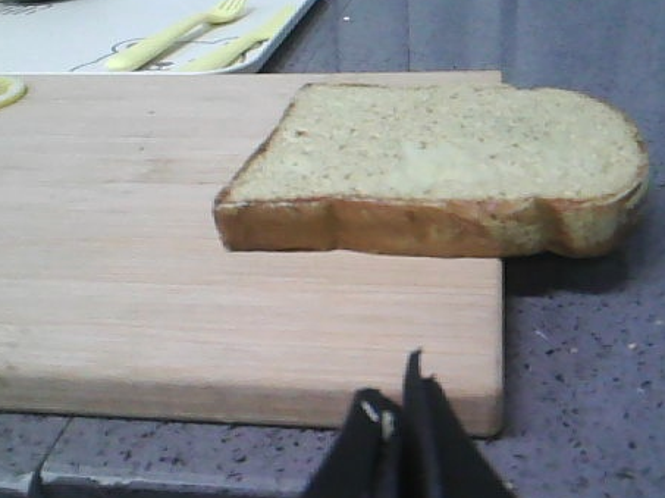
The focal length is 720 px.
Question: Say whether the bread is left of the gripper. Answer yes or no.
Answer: No

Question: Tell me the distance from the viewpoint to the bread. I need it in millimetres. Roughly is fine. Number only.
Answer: 251

